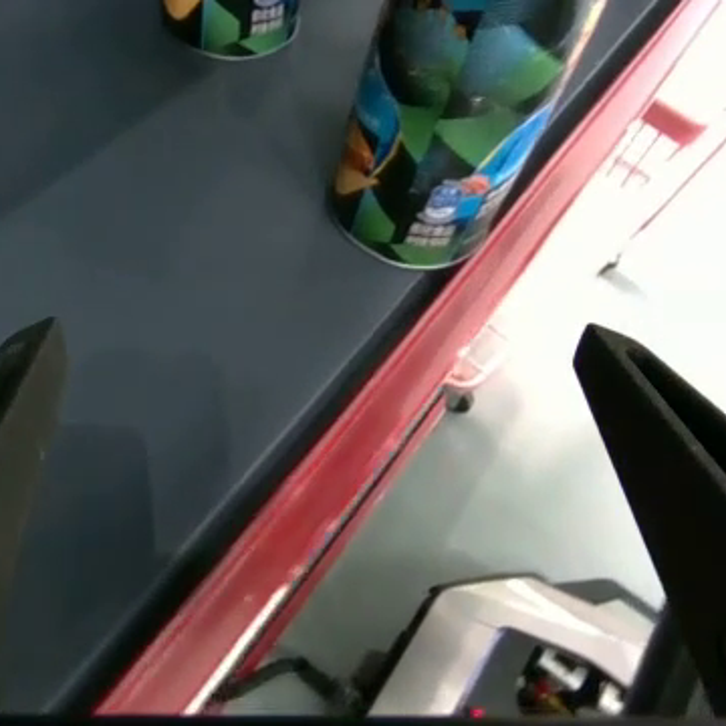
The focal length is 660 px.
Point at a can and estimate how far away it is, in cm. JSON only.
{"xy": [470, 59], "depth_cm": 18.0}
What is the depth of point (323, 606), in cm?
107.4
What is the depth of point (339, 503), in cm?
22.7
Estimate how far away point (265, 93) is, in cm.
29.0
